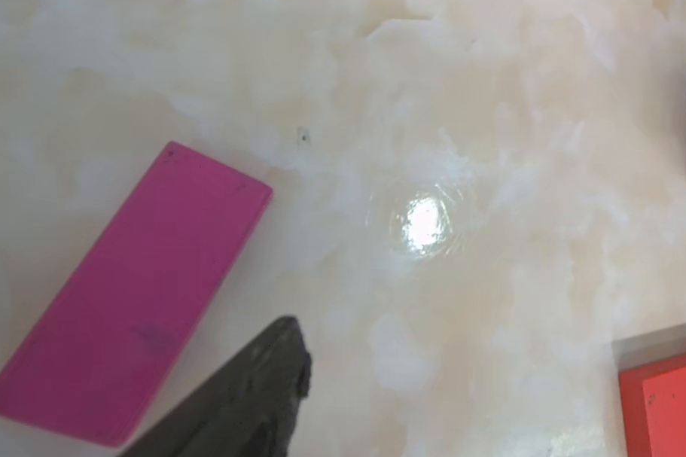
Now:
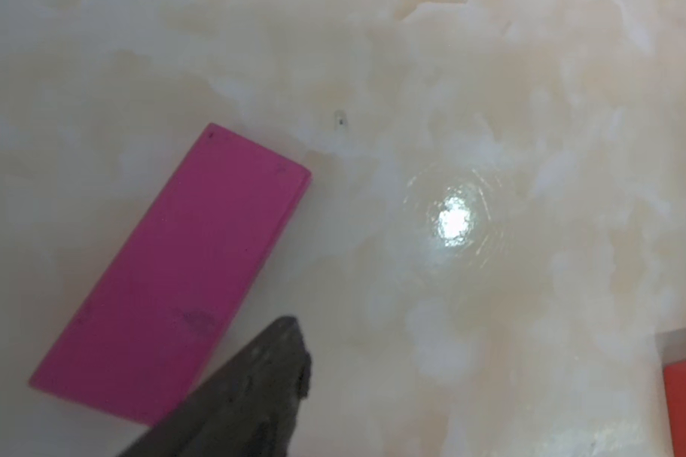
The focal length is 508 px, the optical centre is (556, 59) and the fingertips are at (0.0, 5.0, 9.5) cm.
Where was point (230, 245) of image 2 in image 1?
[189, 263]
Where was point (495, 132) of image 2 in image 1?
[458, 146]
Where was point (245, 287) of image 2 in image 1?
[204, 305]
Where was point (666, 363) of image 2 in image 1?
[621, 369]
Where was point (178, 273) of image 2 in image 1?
[136, 292]
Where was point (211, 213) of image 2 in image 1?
[170, 231]
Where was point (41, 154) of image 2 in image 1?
out of view
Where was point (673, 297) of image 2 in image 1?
[630, 305]
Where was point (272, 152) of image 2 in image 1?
[233, 169]
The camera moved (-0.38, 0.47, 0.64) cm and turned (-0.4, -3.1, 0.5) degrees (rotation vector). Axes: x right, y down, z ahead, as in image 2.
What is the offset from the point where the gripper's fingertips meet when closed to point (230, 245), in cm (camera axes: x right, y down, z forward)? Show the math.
In image 1: (189, 263)
Lens distortion: small, but non-square pixels can throw off triangulation
Depth: about 12.9 cm
Right of the camera: about -8.3 cm
Down from the camera: about 4.4 cm
From the fingertips = (right, down, depth) - fingertips = (-8.3, 4.4, 12.9) - (0.0, 5.0, 9.5) = (-8.3, -0.6, 3.4) cm
Between the fingers? no
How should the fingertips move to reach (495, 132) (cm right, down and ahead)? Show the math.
In image 1: (458, 146)
Lens distortion: small
With the camera's turn undone = (458, 146) rotated by (0.4, 3.1, -0.5) degrees = (487, 142)
Parallax in y = 142 - 132 = 10 px
Pixels from centre = 142 - 59 = 83 px
Depth = (focal length * move down - pixels from centre * move ahead) / parallax = (508 * 0.47 - 83 * 0.64) / 10 = (238.76 - 53.12) / 10 = 185.64 / 10 = 18.6 cm
Right of the camera: about -2.2 cm
Down from the camera: about 2.5 cm
From the fingertips = (right, down, depth) - fingertips = (-2.2, 2.5, 18.6) - (0.0, 5.0, 9.5) = (-2.2, -2.5, 9.1) cm
Between the fingers? no
